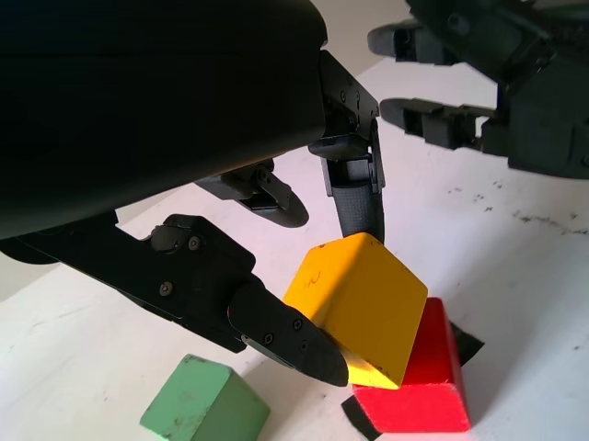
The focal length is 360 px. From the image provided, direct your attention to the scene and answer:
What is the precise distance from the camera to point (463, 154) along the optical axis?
1.078 ft

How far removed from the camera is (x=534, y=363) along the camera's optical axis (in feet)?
0.583

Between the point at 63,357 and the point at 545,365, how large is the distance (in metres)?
0.374

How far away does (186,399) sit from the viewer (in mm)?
181

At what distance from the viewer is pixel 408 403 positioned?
0.516 feet

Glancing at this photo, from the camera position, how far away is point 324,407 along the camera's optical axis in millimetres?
202

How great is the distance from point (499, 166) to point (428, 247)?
0.104 meters

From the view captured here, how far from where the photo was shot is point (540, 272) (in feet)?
0.698

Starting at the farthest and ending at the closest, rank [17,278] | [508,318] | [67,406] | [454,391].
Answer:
[17,278] > [67,406] > [508,318] > [454,391]

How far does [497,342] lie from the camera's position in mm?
193

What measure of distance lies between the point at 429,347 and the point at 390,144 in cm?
26.8

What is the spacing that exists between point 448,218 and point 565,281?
8.8 centimetres

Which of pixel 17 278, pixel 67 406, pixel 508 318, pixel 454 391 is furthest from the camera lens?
pixel 17 278

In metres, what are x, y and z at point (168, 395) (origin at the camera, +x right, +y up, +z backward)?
(-0.065, -0.093, -0.187)

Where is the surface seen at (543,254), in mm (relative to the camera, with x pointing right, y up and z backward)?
(154, -23, -221)

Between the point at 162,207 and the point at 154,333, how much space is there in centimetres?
21.9

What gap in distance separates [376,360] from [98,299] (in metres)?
0.342

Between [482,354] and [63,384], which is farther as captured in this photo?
[63,384]

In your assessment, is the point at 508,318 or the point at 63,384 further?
the point at 63,384

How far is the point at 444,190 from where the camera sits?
0.301 metres

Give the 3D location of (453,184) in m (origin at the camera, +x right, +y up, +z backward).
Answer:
(0.134, 0.028, -0.302)

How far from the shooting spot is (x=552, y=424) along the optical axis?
0.517 feet
